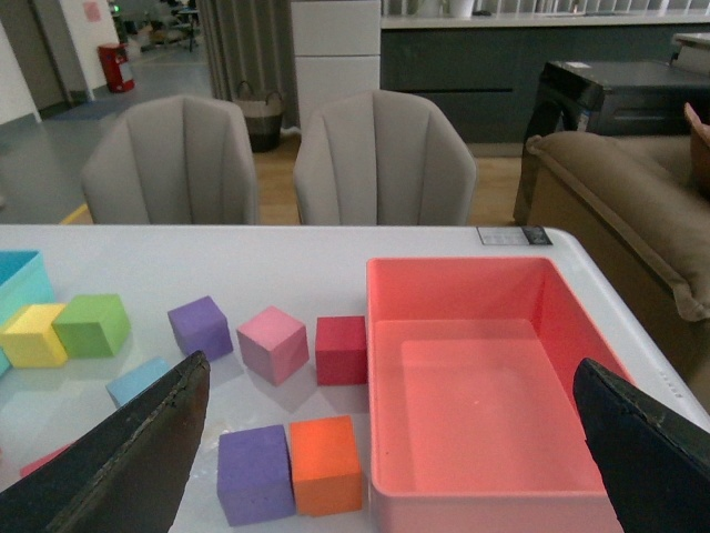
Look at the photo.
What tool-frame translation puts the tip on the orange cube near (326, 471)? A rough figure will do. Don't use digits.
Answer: left: one inch; down: eleven inches; forward: seven inches
